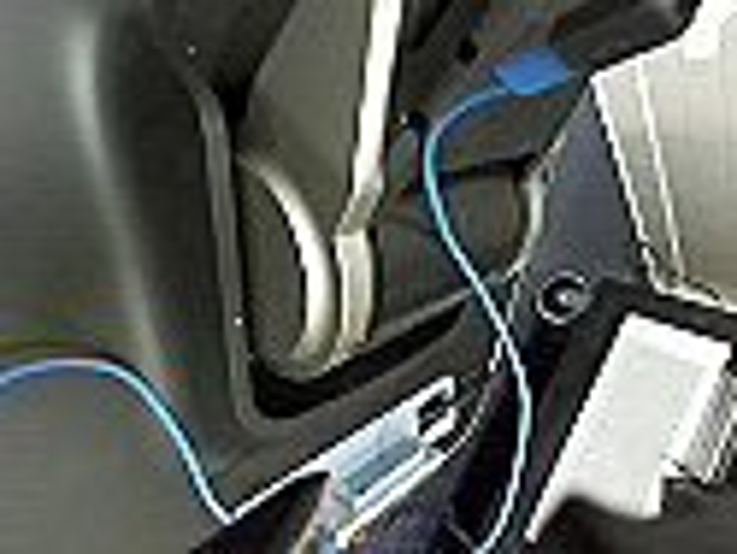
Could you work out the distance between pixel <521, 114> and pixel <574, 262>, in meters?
1.304m
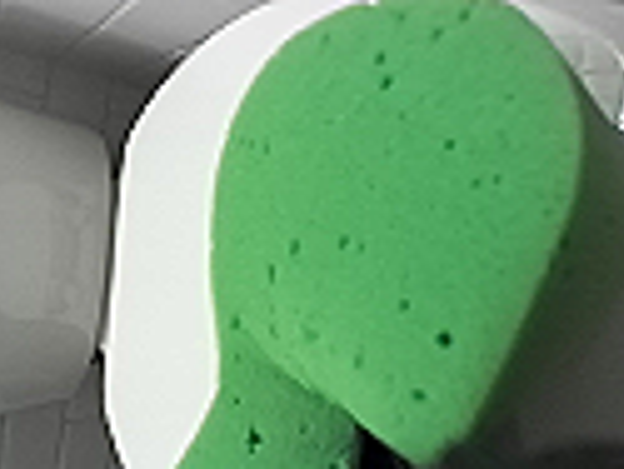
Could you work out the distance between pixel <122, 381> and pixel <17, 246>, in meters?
0.154m
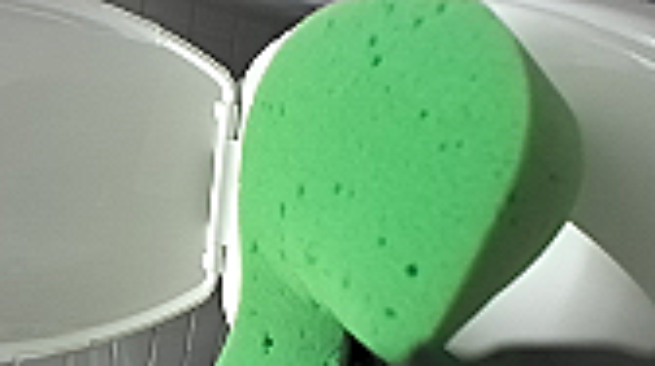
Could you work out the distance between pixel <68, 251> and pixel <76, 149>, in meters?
0.107m
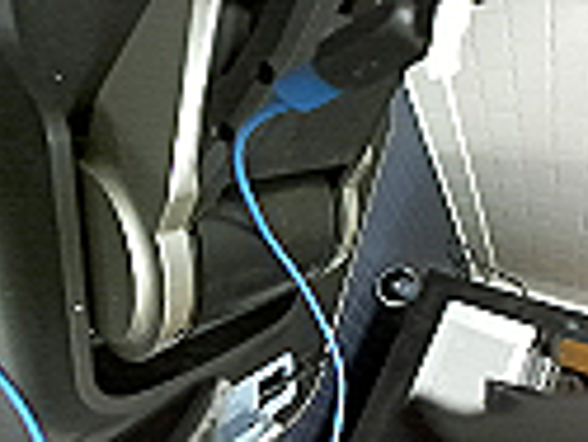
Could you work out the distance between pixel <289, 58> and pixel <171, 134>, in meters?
0.058m
